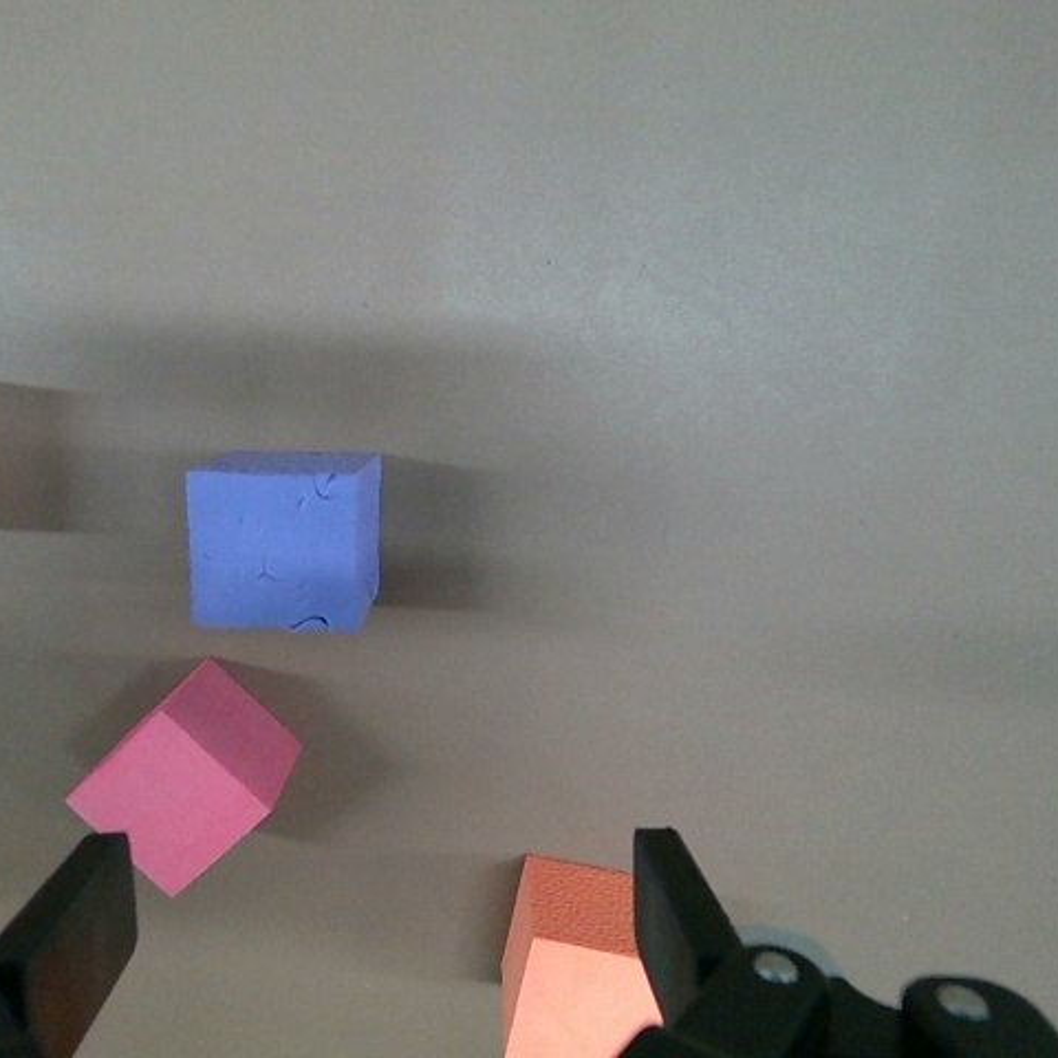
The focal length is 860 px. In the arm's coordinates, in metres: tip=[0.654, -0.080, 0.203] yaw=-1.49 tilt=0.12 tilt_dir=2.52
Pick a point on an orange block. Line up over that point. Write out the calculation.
Orange block: pixel (580, 1001)
Where the gripper would land: (448, 571)
Offset right in the picture ≈ 0.055 m
Offset up in the picture ≈ -0.165 m
Picture right, in the arm's axes = (cos(yaw), sin(yaw)) = (cos(-1.49), sin(-1.49)) = (0.081, -0.997)
Picture up, in the arm's axes = (-sin(yaw), cos(yaw)) = (0.997, 0.081)
Move = offset right · picture right + offset up · picture up = 0.055 · (0.081, -0.997) + (-0.165) · (0.997, 0.081) = (-0.160, -0.068) m
New position = tip + move = (0.654, -0.080) + (-0.160, -0.068) = (0.494, -0.148) m
Length of the move = √((-0.160)² + (-0.068)²) = 0.174 m
Lined up before moving (within 0.02 m)? 0.174 ≥ 0.02, so no
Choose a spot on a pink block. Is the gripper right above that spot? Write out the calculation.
Pink block: pixel (199, 772)
Where the gripper would land: (448, 571)
Offset right in the picture ≈ -0.094 m
Offset up in the picture ≈ -0.066 m
Picture right, in the arm's axes = (cos(yaw), sin(yaw)) = (cos(-1.49), sin(-1.49)) = (0.081, -0.997)
Picture up, in the arm's axes = (-sin(yaw), cos(yaw)) = (0.997, 0.081)
Move = offset right · picture right + offset up · picture up = -0.094 · (0.081, -0.997) + (-0.066) · (0.997, 0.081) = (-0.073, 0.088) m
New position = tip + move = (0.654, -0.080) + (-0.073, 0.088) = (0.581, 0.008) m
Length of the move = √((-0.073)² + 0.088²) = 0.114 m
Lined up (within 0.02 m)? 0.114 ≥ 0.02, so no
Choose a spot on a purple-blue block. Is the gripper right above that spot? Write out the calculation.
Purple-blue block: pixel (283, 519)
Where the gripper would land: (448, 571)
Offset right in the picture ≈ -0.055 m
Offset up in the picture ≈ 0.035 m
Picture right, in the arm's axes = (cos(yaw), sin(yaw)) = (cos(-1.49), sin(-1.49)) = (0.081, -0.997)
Picture up, in the arm's axes = (-sin(yaw), cos(yaw)) = (0.997, 0.081)
Move = offset right · picture right + offset up · picture up = -0.055 · (0.081, -0.997) + 0.035 · (0.997, 0.081) = (0.030, 0.058) m
New position = tip + move = (0.654, -0.080) + (0.030, 0.058) = (0.684, -0.022) m
Length of the move = √(0.030² + 0.058²) = 0.065 m
Lined up (within 0.02 m)? 0.065 ≥ 0.02, so no
